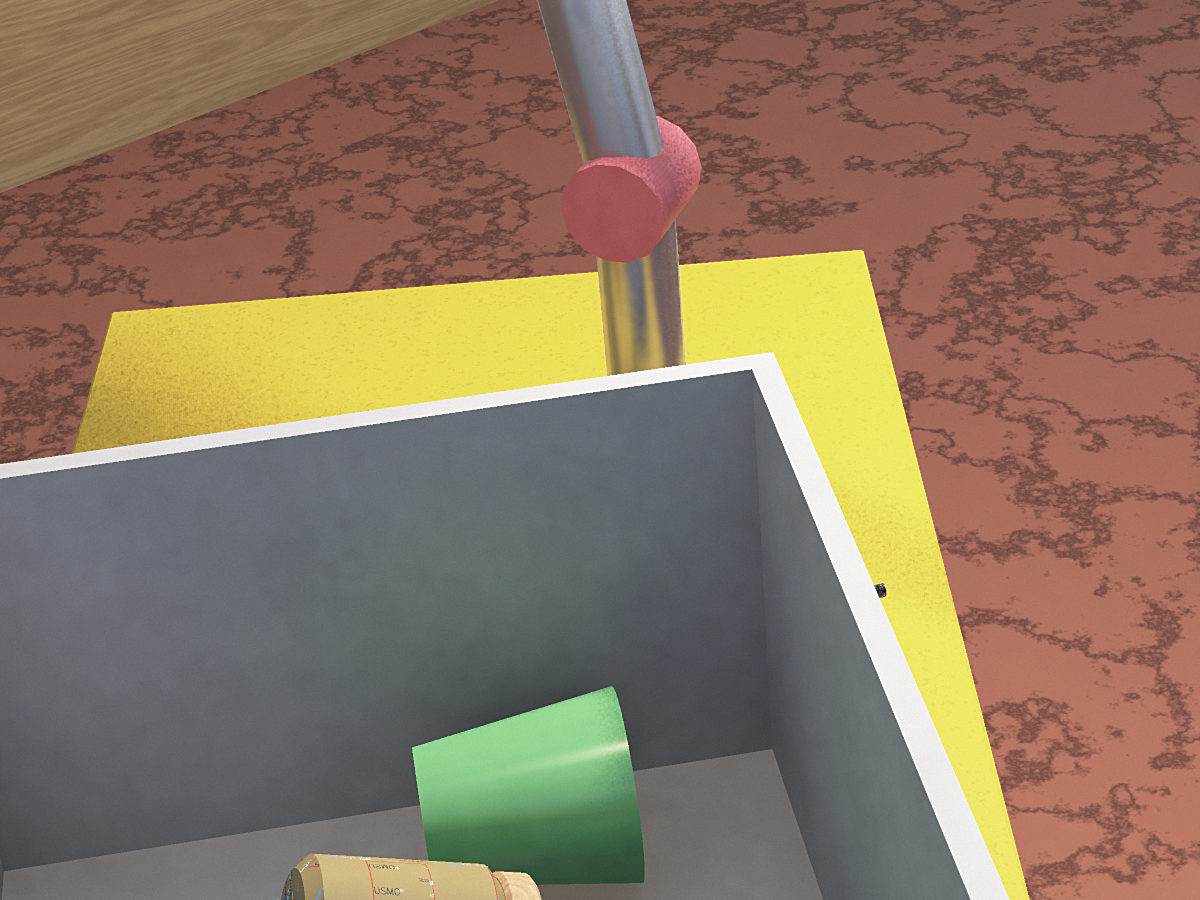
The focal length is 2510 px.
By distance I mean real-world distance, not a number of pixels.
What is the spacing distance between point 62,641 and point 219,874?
139mm

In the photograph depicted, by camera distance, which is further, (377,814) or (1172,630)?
(1172,630)

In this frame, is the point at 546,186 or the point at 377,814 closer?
the point at 377,814

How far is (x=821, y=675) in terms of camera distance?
1052mm

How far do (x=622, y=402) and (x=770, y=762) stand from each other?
0.217 meters

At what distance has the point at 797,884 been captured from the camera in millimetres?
1150

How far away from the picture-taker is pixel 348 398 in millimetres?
1560

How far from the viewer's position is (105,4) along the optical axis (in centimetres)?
356.2

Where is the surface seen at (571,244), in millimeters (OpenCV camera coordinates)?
(-37, -270, 3291)

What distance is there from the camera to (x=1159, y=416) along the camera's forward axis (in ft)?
9.262

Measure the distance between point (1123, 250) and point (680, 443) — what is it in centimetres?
213.4

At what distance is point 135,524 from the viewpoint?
43.79 inches

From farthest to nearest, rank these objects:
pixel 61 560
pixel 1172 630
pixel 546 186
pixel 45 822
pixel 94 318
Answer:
pixel 546 186, pixel 94 318, pixel 1172 630, pixel 45 822, pixel 61 560

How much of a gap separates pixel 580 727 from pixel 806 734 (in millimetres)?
101

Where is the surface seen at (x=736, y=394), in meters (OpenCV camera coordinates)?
(0.061, -0.025, 1.124)

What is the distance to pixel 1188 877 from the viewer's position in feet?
7.174

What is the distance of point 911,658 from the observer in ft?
4.237
